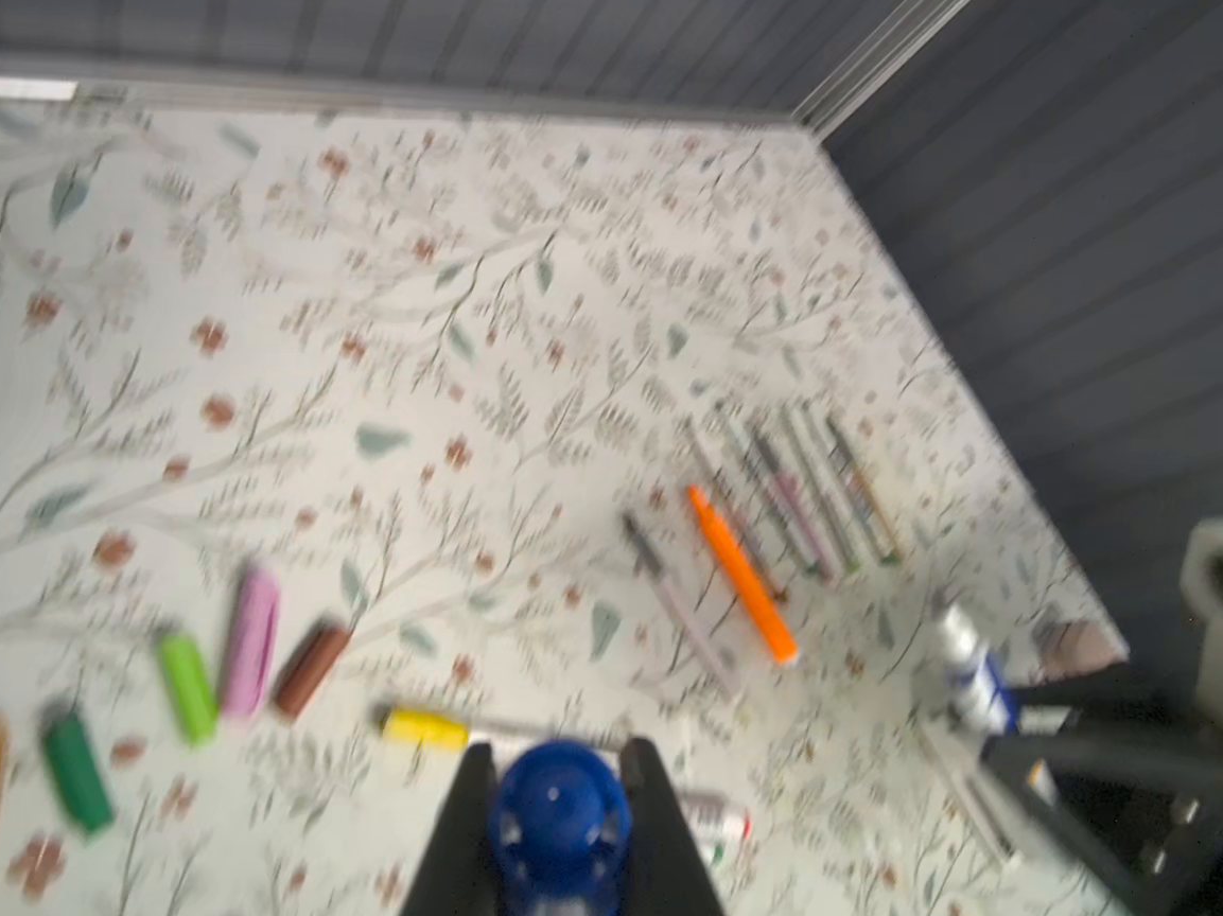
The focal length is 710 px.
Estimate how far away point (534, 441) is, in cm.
44.3
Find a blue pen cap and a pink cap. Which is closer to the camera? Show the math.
Blue pen cap: at (563, 808), depth ≈ 7.7 cm
Pink cap: at (251, 640), depth ≈ 30.5 cm
Depths: 7.7 < 30.5
Answer: blue pen cap
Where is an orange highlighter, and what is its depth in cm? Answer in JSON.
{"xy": [718, 534], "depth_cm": 47.1}
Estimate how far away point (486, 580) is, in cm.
38.5
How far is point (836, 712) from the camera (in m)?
0.472
